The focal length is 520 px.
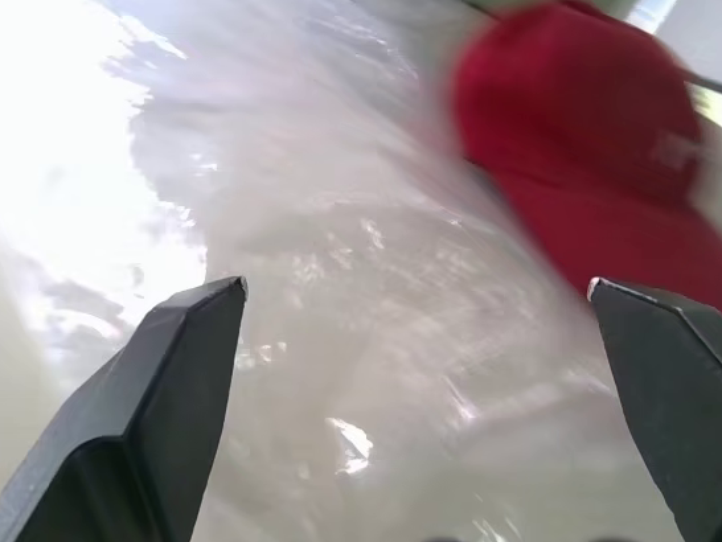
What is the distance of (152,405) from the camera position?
6.5cm

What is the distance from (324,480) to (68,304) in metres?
0.079

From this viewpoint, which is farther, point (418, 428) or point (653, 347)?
point (418, 428)

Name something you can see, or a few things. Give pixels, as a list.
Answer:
- bag (283, 257)

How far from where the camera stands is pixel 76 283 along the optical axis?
14.0cm

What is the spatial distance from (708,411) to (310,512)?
3.29 inches

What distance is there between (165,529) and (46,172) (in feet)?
0.449

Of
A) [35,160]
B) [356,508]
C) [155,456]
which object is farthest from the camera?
[35,160]

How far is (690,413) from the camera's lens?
72mm

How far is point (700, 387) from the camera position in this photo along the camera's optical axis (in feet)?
0.232

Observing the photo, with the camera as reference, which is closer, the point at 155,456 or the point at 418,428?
the point at 155,456

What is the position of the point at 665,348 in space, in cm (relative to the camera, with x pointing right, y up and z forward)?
(4.7, -1.2, 7.9)

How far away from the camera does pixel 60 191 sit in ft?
0.526

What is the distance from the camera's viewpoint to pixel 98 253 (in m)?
0.148

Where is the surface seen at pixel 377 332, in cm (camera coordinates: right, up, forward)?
(0.5, -1.9, 15.9)

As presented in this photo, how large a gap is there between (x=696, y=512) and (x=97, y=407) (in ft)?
0.264

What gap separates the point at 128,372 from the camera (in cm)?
6.8

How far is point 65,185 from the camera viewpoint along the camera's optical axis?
0.532 feet
